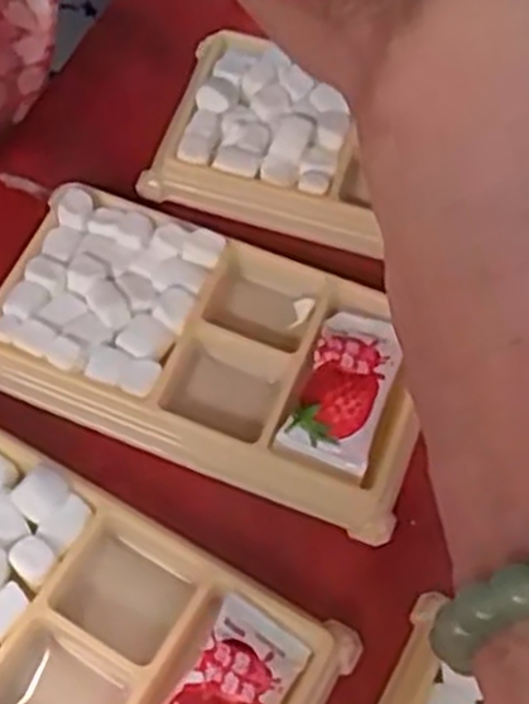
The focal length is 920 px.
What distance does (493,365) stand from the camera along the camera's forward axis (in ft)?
0.628

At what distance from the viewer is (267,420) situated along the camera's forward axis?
10.59 inches

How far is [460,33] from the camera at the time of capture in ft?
0.719

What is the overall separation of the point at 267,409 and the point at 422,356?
0.070 metres

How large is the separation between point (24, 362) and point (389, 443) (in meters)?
0.108

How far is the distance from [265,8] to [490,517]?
15.2cm

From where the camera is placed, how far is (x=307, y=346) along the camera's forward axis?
0.919 feet

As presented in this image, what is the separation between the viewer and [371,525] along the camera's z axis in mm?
258

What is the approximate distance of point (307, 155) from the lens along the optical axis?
319mm

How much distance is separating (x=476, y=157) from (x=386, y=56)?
0.047m

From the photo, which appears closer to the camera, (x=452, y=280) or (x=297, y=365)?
(x=452, y=280)

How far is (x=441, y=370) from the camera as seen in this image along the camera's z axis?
0.206 meters

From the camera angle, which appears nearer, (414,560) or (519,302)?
(519,302)

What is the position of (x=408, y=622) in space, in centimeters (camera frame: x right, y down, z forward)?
(3.8, 7.3, 24.8)

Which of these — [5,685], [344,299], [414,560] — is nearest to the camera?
[5,685]

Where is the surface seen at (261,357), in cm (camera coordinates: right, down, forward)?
(-0.1, 0.2, 27.9)

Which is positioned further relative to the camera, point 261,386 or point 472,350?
point 261,386

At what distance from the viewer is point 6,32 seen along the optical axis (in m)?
0.293

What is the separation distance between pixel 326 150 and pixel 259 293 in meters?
0.057

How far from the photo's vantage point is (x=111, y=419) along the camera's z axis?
265mm

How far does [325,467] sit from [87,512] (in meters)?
0.068

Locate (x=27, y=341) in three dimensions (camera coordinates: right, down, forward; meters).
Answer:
(-0.070, -0.003, 0.267)

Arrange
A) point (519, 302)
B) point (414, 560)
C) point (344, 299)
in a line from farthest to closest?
1. point (344, 299)
2. point (414, 560)
3. point (519, 302)
